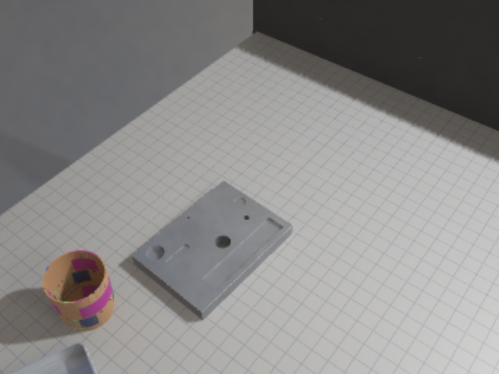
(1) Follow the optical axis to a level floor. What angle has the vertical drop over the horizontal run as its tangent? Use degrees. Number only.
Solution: 47
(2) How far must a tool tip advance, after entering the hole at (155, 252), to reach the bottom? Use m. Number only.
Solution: 0.011
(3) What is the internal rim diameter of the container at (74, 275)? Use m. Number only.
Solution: 0.075
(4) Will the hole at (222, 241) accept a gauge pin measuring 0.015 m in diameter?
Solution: yes
